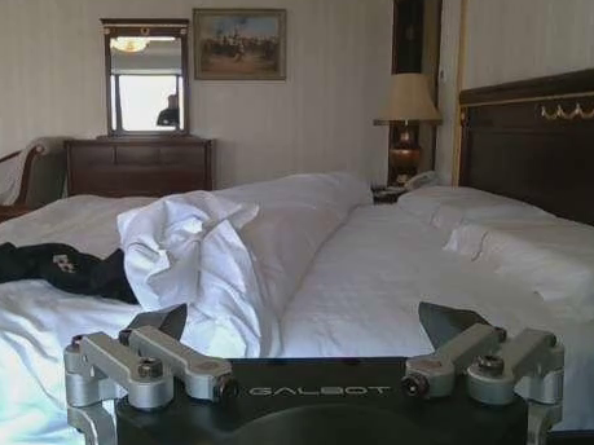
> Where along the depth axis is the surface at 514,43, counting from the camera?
The surface at 514,43 sits about 230.7 cm away.
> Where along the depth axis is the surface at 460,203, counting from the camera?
The surface at 460,203 sits about 212.5 cm away.
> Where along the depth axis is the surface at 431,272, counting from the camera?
The surface at 431,272 sits about 148.3 cm away.
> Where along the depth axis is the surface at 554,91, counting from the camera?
The surface at 554,91 sits about 193.4 cm away.
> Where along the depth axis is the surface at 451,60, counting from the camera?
The surface at 451,60 sits about 304.0 cm away.
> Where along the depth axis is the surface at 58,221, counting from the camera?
The surface at 58,221 sits about 199.9 cm away.
